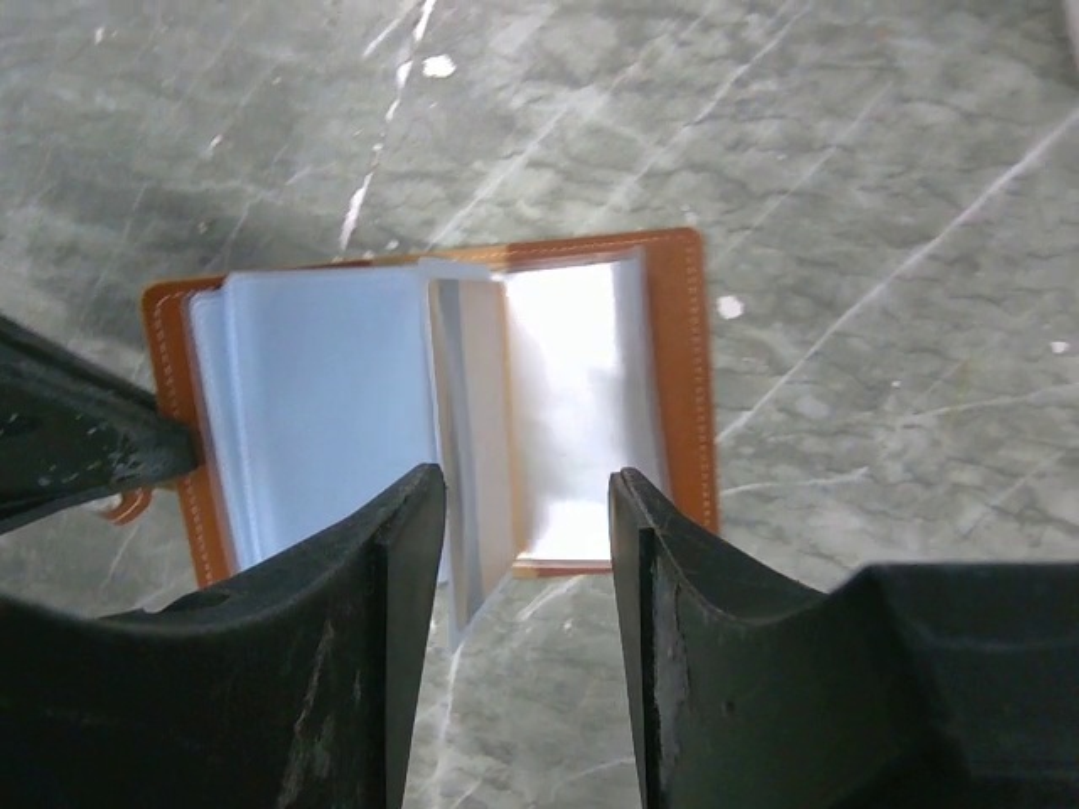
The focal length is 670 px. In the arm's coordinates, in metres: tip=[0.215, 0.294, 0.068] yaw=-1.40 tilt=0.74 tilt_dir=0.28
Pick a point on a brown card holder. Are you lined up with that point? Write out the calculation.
Brown card holder: at (671, 251)
Where the gripper would land if lowered vertically: (560, 428)
Error right in the picture: about 0.032 m
Error up in the picture: about 0.053 m
Picture right, in the arm's axes = (cos(yaw), sin(yaw)) = (cos(-1.40), sin(-1.40)) = (0.170, -0.985)
Picture up, in the arm's axes = (-sin(yaw), cos(yaw)) = (0.985, 0.170)
Move = error right * picture right + error up * picture up = 0.032 * (0.170, -0.985) + 0.053 * (0.985, 0.170) = (0.058, -0.023) m
New position = tip + move = (0.215, 0.294) + (0.058, -0.023) = (0.273, 0.271) m
Length of the move = sqrt(0.058^2 + (-0.023)^2) = 0.062 m
Lined up (within 0.02 m)? 0.062 >= 0.02, so no
